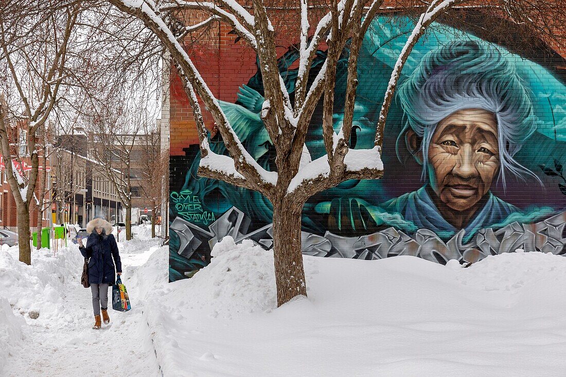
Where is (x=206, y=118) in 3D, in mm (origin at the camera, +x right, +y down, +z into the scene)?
(-1677, -1536, 10961)

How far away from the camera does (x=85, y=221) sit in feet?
216

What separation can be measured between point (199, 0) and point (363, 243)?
621 centimetres

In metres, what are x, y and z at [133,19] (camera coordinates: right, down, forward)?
(-2.57, -2.90, 8.59)

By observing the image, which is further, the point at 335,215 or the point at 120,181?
the point at 120,181

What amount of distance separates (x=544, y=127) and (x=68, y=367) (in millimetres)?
10641

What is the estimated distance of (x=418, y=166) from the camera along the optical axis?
440 inches

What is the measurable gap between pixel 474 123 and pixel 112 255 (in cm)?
814

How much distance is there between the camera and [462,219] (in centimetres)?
1110

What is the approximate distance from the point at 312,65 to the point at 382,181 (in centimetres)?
308

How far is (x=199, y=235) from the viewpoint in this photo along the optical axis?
10.9 m

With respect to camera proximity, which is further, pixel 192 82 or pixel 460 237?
pixel 460 237

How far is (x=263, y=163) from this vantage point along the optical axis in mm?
11094

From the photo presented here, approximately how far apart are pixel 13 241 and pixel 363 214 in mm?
20478

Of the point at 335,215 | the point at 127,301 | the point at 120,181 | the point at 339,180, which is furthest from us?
the point at 120,181

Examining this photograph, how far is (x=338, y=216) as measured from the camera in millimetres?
11039

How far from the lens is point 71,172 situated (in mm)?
31422

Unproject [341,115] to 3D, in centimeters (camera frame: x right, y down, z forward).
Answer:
(132, -163, 1125)

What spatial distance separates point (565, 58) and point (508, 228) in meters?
4.14

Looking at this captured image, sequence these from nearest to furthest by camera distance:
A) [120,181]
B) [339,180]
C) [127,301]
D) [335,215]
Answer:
[339,180] → [127,301] → [335,215] → [120,181]

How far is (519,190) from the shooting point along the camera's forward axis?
1118 cm

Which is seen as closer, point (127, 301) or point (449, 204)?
point (127, 301)

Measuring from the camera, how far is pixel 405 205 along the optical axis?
36.5 ft
